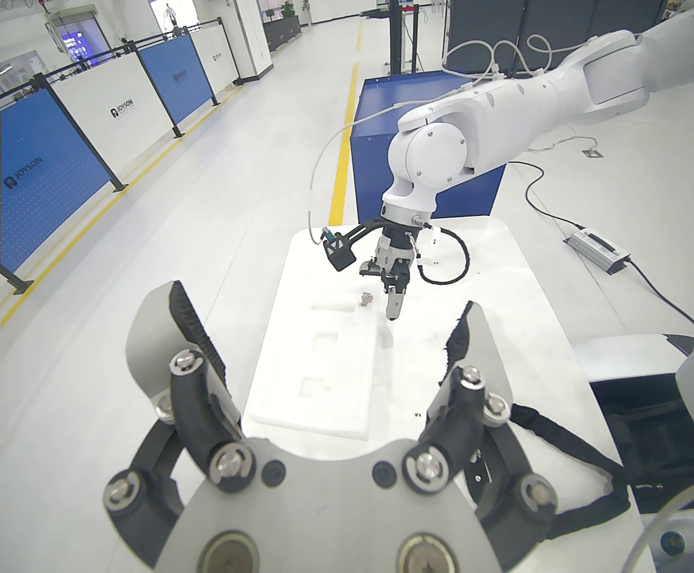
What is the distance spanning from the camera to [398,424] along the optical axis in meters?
0.420

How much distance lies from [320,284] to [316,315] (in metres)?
0.100

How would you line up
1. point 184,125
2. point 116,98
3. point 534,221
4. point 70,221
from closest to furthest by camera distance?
point 534,221
point 70,221
point 116,98
point 184,125

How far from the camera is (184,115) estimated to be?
12.532 ft

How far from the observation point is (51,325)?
159.1cm

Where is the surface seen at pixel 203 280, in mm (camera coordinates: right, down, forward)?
(-822, -64, 1642)

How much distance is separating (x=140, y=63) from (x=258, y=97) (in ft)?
6.140

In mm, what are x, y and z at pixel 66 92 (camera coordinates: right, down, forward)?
(-2523, -1883, 2161)

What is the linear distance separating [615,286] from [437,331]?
1.330 m

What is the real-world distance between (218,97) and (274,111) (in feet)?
7.225

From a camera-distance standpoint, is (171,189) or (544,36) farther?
(544,36)

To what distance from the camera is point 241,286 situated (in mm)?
1562

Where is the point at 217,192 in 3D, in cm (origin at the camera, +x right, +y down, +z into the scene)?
(-105.6, -90.1, 235.6)

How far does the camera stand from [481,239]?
2.175 feet

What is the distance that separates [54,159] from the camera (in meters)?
2.115

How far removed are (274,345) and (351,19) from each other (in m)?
8.807

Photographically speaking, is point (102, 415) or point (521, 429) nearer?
point (521, 429)

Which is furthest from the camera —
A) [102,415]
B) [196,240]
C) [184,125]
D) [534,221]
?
[184,125]

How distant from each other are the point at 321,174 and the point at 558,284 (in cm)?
187.4

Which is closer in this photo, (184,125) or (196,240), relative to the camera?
(196,240)

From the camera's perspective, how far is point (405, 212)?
1.203 ft

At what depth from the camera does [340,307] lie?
1.840ft

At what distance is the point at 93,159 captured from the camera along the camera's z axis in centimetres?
248.4
